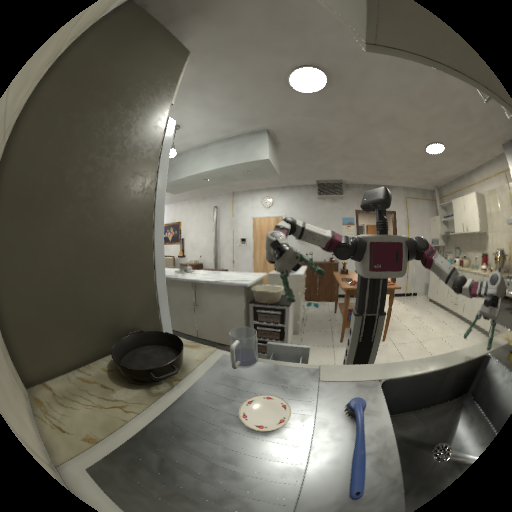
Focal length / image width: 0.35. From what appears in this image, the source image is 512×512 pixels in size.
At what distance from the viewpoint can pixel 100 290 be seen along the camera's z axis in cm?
44.1

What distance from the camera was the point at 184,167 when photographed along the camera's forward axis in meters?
2.38

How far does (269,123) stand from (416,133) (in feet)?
6.68

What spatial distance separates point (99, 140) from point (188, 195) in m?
4.89

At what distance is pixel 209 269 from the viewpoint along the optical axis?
481.4cm

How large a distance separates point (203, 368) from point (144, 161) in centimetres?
81.4

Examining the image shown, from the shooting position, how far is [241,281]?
1896 mm

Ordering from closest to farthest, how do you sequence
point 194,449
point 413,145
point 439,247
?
point 194,449 < point 413,145 < point 439,247

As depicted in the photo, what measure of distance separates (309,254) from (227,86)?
3.59 meters

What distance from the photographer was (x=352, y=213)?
3830 mm

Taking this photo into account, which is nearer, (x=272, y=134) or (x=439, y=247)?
(x=272, y=134)

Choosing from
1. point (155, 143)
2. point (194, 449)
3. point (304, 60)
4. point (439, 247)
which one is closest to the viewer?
point (194, 449)

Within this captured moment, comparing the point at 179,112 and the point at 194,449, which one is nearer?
the point at 194,449

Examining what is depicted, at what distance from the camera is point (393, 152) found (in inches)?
78.22

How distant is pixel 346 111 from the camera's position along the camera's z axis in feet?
4.57

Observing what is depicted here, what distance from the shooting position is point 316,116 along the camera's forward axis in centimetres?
159.3

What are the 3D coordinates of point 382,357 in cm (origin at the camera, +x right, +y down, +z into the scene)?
(145.7, 116.9, 149.5)

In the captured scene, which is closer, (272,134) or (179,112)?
(179,112)

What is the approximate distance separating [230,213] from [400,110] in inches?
176.16

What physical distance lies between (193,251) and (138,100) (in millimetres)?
5135

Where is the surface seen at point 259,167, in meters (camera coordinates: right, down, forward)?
(0.047, -1.184, 2.225)

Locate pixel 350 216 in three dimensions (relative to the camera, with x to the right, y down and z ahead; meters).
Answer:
(2.257, -0.943, 3.853)

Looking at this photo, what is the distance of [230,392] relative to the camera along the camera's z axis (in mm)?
370
